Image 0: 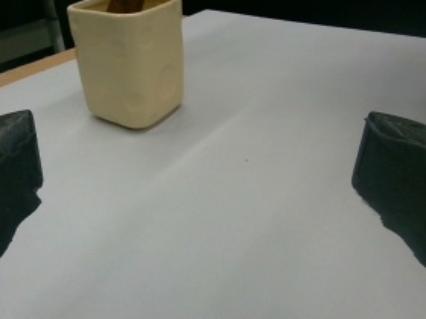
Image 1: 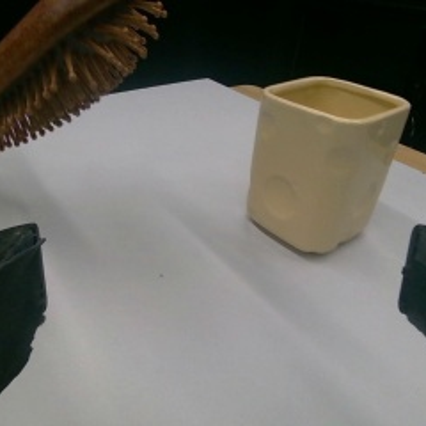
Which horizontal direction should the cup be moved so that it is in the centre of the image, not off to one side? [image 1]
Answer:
left
